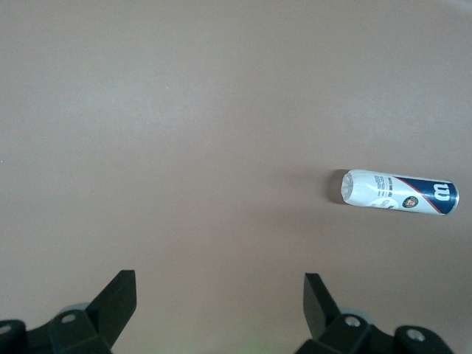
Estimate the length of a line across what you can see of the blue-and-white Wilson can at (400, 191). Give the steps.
Actual span: about 6.8 cm
Endpoints: (398, 209), (402, 175)
Span in pixels = sqrt((402 - 398)^2 + (209 - 175)^2) = 34 px
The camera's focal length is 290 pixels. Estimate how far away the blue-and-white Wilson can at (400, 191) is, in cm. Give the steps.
Distance from the camera = focal length * actual span / span in pixels = 290 * 6.8 / 34 = 58.0 cm
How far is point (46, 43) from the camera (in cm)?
56.7
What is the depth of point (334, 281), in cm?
66.4
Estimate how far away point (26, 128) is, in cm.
59.2
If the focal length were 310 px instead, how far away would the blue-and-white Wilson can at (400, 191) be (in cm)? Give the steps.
Distance from the camera = focal length * actual span / span in pixels = 310 * 6.8 / 34 = 62.0 cm
